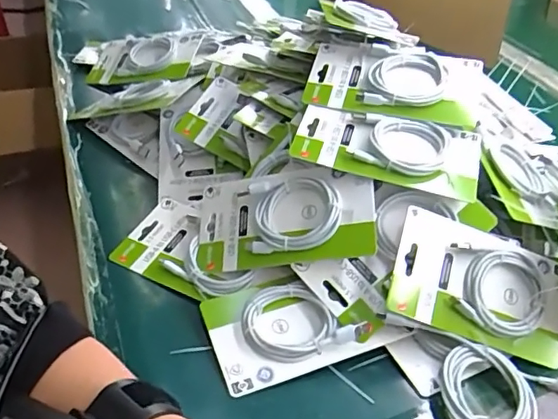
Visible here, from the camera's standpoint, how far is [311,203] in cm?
52.1

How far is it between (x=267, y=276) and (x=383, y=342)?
12.4 centimetres

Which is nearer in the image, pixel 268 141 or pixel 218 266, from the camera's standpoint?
pixel 218 266

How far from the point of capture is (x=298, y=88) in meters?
0.654

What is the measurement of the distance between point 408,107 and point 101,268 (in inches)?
13.79

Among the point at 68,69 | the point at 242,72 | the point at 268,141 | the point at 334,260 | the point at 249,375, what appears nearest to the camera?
the point at 249,375

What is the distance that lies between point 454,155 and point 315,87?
169 mm

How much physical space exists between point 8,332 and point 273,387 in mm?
215

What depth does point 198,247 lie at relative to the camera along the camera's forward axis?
0.543 metres

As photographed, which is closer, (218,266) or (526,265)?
(526,265)

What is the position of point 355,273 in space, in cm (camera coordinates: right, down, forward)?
(7.2, 5.9, 50.2)

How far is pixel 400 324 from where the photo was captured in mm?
471

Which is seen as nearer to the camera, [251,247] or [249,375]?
[249,375]

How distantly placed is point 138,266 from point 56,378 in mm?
250

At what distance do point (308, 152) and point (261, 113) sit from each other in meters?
0.126

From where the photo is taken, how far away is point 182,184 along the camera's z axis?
25.62 inches

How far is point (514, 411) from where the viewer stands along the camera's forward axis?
1.470ft

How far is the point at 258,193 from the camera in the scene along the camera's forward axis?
0.540 meters

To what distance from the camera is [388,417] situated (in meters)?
0.437

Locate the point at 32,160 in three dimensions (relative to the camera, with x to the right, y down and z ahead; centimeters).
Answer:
(-74.3, -14.6, 164.5)

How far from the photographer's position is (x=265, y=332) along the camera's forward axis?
48.6 centimetres

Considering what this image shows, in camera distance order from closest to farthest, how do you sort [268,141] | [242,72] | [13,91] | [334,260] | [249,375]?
[249,375] < [334,260] < [268,141] < [242,72] < [13,91]

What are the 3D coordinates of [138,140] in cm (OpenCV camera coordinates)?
(-17.9, -8.7, 69.4)
